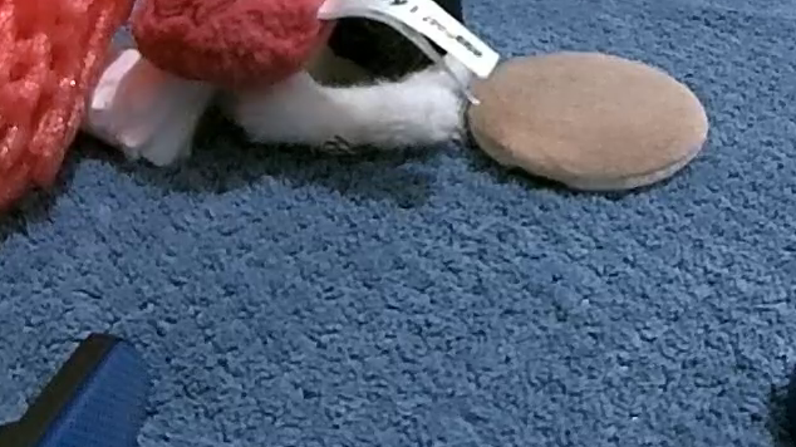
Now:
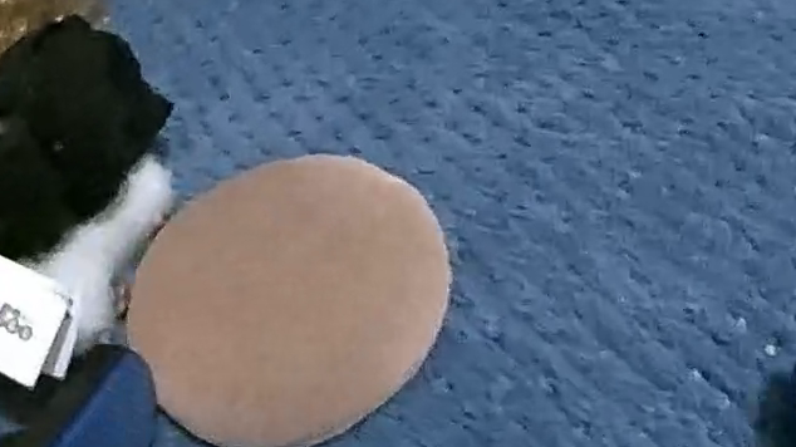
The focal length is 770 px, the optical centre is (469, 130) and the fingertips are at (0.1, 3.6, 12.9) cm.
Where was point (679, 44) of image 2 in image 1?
[776, 33]
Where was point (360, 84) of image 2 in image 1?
[573, 41]
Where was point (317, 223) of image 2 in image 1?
[612, 73]
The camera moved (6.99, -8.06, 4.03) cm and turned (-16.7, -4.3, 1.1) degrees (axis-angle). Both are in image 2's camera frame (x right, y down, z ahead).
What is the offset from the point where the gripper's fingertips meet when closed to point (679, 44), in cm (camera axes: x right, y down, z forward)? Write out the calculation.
Match in image 1: (776, 33)
Lens distortion: large, but it mostly cancels out here
With the camera's turn undone = (776, 33) rotated by (16.7, 4.3, -1.1) degrees = (872, -227)
Parallax in y = -227 - 44 = -271 px
Pixels from centre = -227 - 130 = -357 px
Depth = (focal length * move down - pixels from centre * move ahead) / parallax = (770 * (-8.06) - (-357) * 4.03) / (-271) = (-6206.2 - (-1438.71)) / (-271) = -4767.49 / (-271) = 17.6 cm
Right of the camera: about 5.0 cm
Down from the camera: about -2.0 cm
Offset = (right, down, depth) - fingertips = (5.0, -2.0, 17.6) - (0.1, 3.6, 12.9) = (4.9, -5.6, 4.7) cm
Is that point where the fingertips would close? no
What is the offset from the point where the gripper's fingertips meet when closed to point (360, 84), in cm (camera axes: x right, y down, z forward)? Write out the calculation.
Match in image 1: (573, 41)
Lens distortion: small
With the camera's turn undone = (573, 41) rotated by (16.7, 4.3, -1.1) degrees = (640, -208)
Parallax in y = -208 - 84 = -292 px
Pixels from centre = -208 - 130 = -338 px
Depth = (focal length * move down - pixels from centre * move ahead) / parallax = (770 * (-8.06) - (-338) * 4.03) / (-292) = (-6206.2 - (-1362.14)) / (-292) = -4844.06 / (-292) = 16.6 cm
Right of the camera = (x - centre x) * depth / focal length = (360 - 469) * 16.6 / 770 = -2.3 cm
Down from the camera = (y - centre y) * depth / focal length = (84 - 130) * 16.6 / 770 = -1.0 cm
Offset = (right, down, depth) - fingertips = (-2.3, -1.0, 16.6) - (0.1, 3.6, 12.9) = (-2.4, -4.6, 3.7) cm
Is that point where the fingertips would close? no
